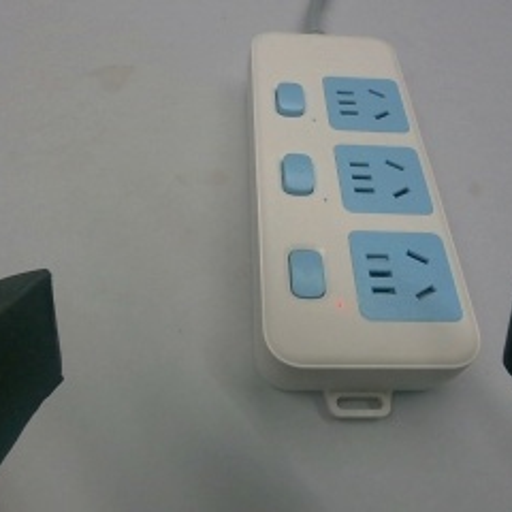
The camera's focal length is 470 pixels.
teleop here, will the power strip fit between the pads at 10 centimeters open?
Yep.
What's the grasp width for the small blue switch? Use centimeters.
1.1 centimeters.
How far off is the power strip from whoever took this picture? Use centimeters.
17.1 centimeters.
